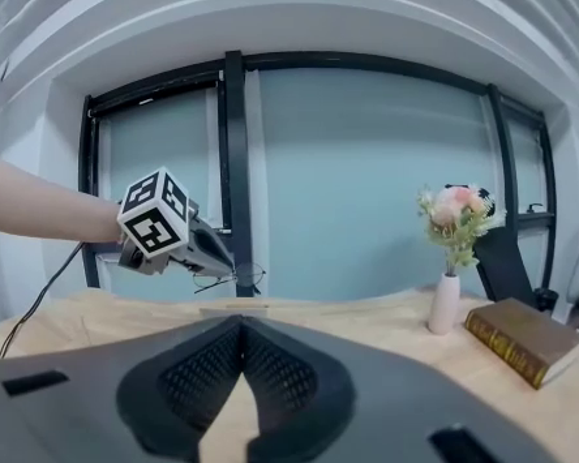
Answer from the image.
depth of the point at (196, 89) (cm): 72.9
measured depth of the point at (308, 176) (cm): 86.9
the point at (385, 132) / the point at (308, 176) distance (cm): 45.3
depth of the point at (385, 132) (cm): 87.6
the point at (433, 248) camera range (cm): 95.1
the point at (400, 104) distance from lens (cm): 87.0
